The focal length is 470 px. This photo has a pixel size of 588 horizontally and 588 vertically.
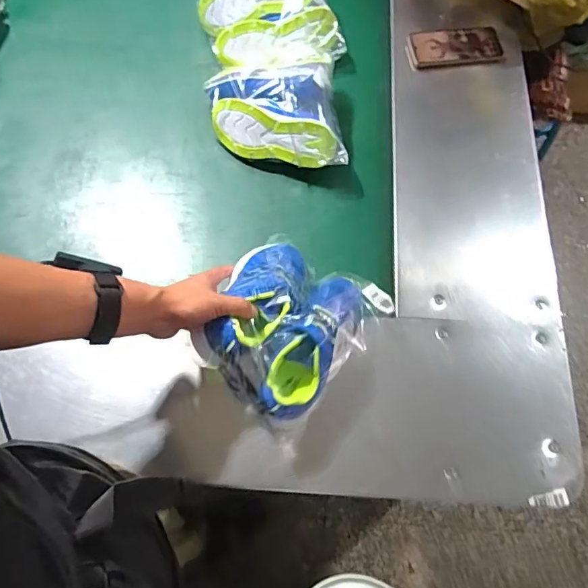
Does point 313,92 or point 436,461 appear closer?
point 436,461

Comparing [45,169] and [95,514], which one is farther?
[45,169]

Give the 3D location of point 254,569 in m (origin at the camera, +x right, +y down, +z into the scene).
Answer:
(-0.097, 0.681, 1.167)

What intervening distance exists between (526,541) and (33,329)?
1.287 meters

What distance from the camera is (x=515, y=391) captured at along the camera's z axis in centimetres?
65.0

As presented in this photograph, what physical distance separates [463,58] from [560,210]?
0.916 m

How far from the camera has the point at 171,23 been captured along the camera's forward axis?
98.3 centimetres

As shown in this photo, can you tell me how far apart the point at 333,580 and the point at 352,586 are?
26mm

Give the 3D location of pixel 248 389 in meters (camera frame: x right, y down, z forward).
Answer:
(-0.055, 0.117, 0.578)

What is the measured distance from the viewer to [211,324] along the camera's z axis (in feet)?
1.856

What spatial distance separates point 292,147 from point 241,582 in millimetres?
1019

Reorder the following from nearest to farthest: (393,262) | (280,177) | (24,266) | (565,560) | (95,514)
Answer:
(95,514)
(24,266)
(393,262)
(280,177)
(565,560)

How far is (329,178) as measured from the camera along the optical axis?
2.712 ft

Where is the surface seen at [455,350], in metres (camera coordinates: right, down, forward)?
(0.232, 0.081, 0.676)

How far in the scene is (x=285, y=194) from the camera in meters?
0.814

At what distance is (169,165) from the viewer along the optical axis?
2.747 feet

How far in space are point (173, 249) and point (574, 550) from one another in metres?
1.246

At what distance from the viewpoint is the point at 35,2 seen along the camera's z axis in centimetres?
97.1

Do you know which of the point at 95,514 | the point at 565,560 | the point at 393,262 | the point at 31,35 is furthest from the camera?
the point at 565,560

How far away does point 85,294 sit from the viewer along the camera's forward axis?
0.462 metres

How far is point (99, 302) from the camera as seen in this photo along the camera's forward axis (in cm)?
47.5

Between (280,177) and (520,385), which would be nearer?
(520,385)

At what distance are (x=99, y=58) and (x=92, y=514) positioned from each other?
86.3cm
